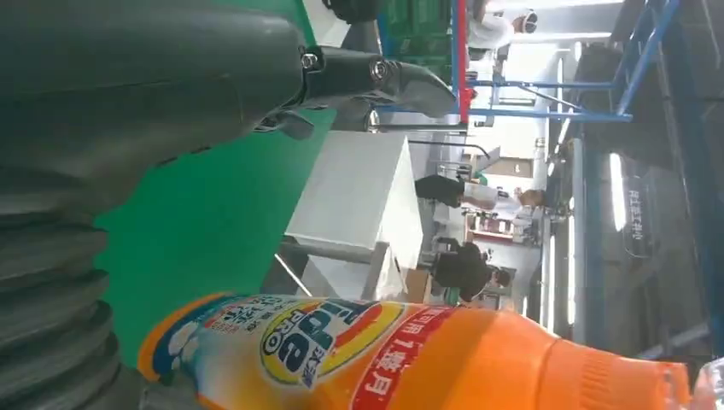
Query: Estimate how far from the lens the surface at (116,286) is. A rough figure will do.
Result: ~15 in
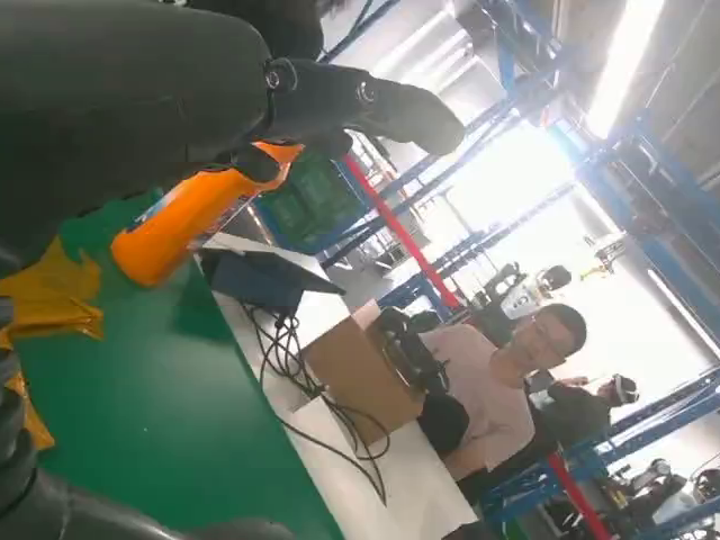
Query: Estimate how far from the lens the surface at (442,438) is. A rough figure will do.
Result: ~54 in
